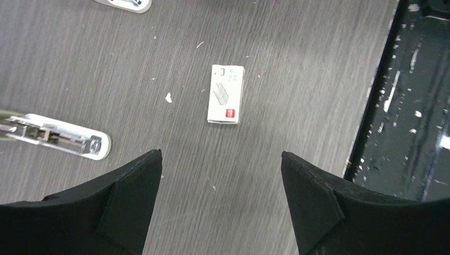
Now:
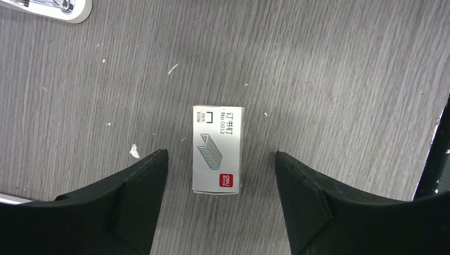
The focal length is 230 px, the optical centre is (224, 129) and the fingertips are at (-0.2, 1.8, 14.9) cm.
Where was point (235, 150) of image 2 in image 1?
[237, 93]
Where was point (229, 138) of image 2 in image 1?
[234, 85]
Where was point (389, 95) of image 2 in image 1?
[339, 67]
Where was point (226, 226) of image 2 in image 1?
[227, 152]
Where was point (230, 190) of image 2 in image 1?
[232, 120]
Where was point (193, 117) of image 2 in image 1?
[212, 72]
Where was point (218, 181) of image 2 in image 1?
[225, 114]
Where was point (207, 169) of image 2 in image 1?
[218, 105]
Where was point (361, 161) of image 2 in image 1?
[320, 109]
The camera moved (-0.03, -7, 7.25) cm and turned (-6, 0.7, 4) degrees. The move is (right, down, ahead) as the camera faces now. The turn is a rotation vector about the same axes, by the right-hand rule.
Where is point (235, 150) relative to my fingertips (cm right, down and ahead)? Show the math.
Same point in image 1: (237, 93)
Lens distortion: small
Corrected for the turn = (237, 93) rotated by (6, -0.7, -4) degrees = (231, 67)
Disparity in y = 67 - 150 = -83 px
Pixels from centre = 67 - 129 = -62 px
Depth = (focal length * move down - pixels from centre * move ahead) / disparity = (230 * (-7) - (-62) * 7.25) / (-83) = (-1610 - (-449.5)) / (-83) = -1160.5 / (-83) = 14.0 cm
Right of the camera = (x - centre x) * depth / focal length = (235 - 224) * 14.0 / 230 = 0.7 cm
Down from the camera = (y - centre y) * depth / focal length = (150 - 129) * 14.0 / 230 = 1.3 cm
From the fingertips = (right, down, depth) - fingertips = (0.7, 1.3, 14.0) - (-0.2, 1.8, 14.9) = (0.9, -0.5, -0.9) cm
Would closing now pinch that exact spot? maybe
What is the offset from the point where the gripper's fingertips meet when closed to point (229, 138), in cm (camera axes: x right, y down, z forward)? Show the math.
Same point in image 1: (234, 85)
Lens distortion: small
Corrected for the turn = (234, 85) rotated by (6, -0.7, -4) degrees = (227, 59)
Disparity in y = 59 - 138 = -79 px
Pixels from centre = 59 - 129 = -70 px
Depth = (focal length * move down - pixels from centre * move ahead) / disparity = (230 * (-7) - (-70) * 7.25) / (-79) = (-1610 - (-507.5)) / (-79) = -1102.5 / (-79) = 14.0 cm
Right of the camera = (x - centre x) * depth / focal length = (229 - 224) * 14.0 / 230 = 0.3 cm
Down from the camera = (y - centre y) * depth / focal length = (138 - 129) * 14.0 / 230 = 0.5 cm
From the fingertips = (right, down, depth) - fingertips = (0.3, 0.5, 14.0) - (-0.2, 1.8, 14.9) = (0.5, -1.3, -0.9) cm
Would closing now pinch that exact spot? maybe
